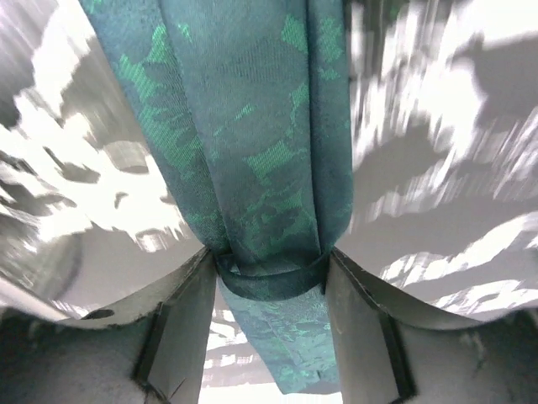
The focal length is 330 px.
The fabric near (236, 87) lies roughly 81 mm from the fingertips.
